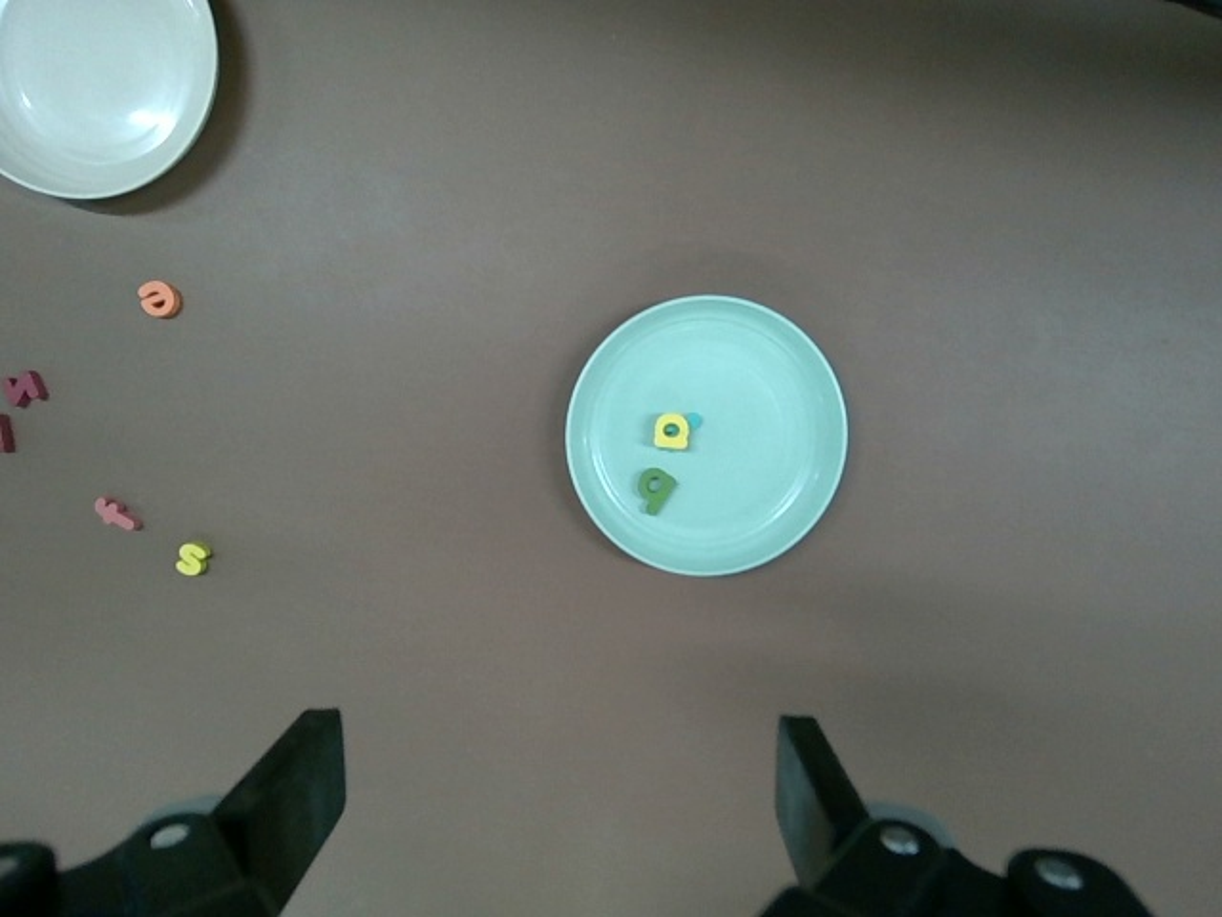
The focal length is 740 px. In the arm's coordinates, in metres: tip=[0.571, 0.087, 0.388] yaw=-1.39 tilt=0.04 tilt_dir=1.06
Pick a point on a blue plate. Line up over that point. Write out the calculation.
Blue plate: pixel (718, 362)
Spot straight below the gripper: (611, 495)
Gap right in the picture ≈ 0.079 m
Gap up in the picture ≈ 0.095 m
Picture right, in the arm's axes = (cos(yaw), sin(yaw)) = (cos(-1.39), sin(-1.39)) = (0.180, -0.984)
Picture up, in the arm's axes = (-sin(yaw), cos(yaw)) = (0.984, 0.180)
Move = gap right × picture right + gap up × picture up = 0.079 × (0.180, -0.984) + 0.095 × (0.984, 0.180) = (0.108, -0.061) m
Goal = tip + move = (0.571, 0.087) + (0.108, -0.061) = (0.679, 0.026) m
Length of the move = √(0.108² + (-0.061)²) = 0.124 m
Already lined up (within 0.02 m)? 0.124 ≥ 0.02, so no
